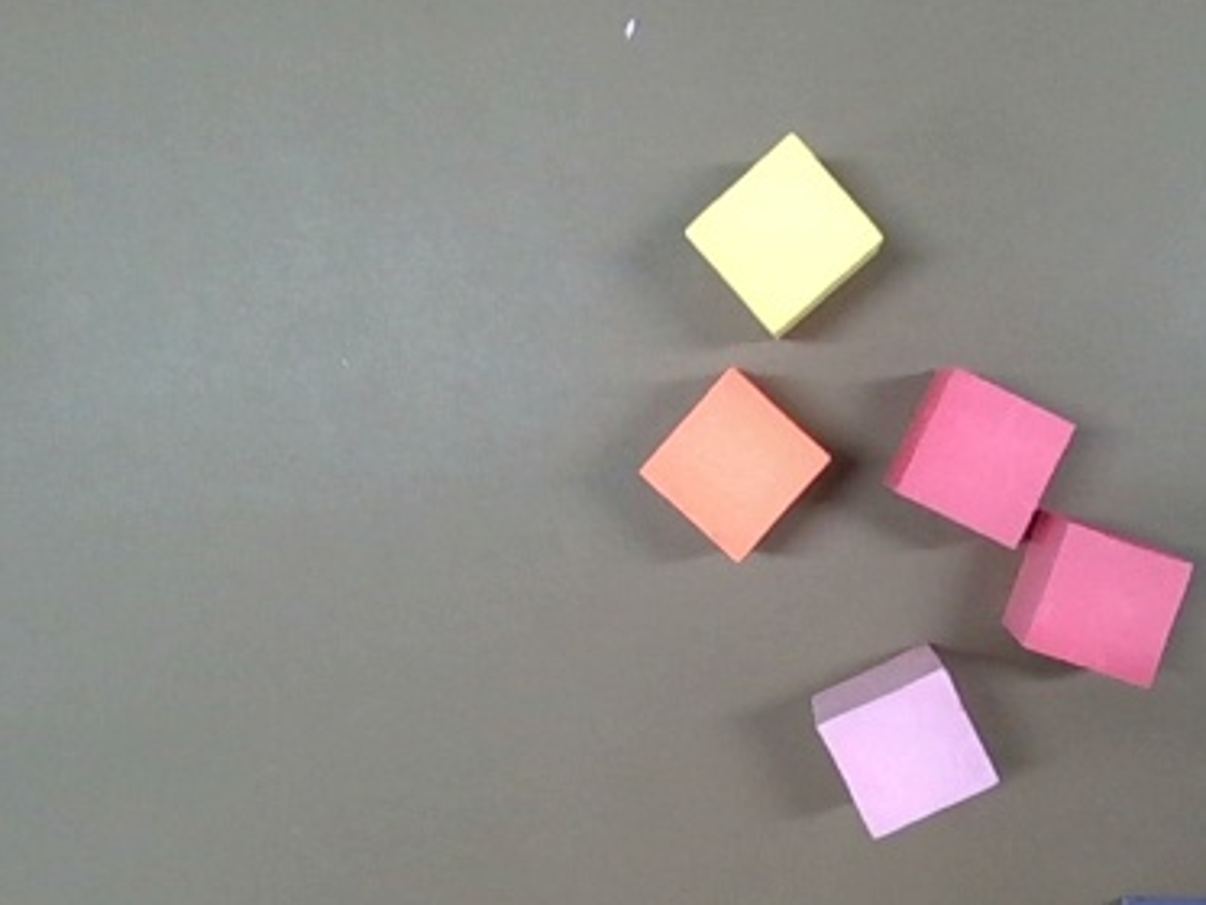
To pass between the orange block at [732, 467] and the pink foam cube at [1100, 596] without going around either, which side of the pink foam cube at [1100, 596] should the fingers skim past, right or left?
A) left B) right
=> A
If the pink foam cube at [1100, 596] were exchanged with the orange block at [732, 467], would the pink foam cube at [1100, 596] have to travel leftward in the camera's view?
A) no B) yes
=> B
